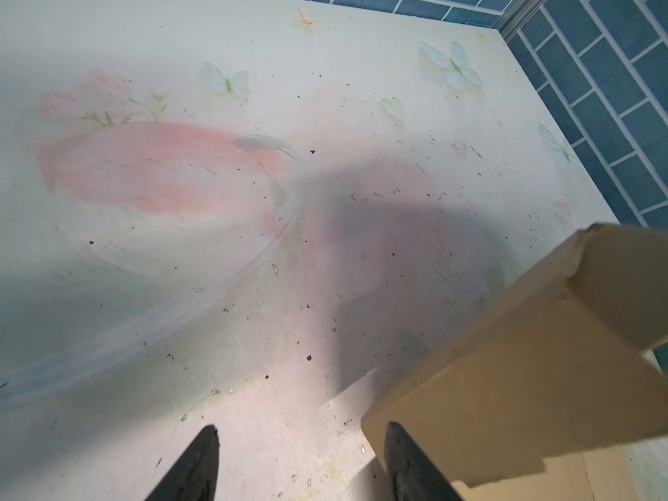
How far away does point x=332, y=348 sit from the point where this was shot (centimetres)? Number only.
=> 21.3
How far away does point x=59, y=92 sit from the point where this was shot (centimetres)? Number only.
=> 18.6
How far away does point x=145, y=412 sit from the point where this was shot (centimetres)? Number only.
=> 14.3
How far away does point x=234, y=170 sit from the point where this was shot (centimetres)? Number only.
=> 23.0
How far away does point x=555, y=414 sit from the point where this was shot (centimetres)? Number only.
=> 11.0
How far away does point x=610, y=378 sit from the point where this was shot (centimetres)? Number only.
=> 9.8
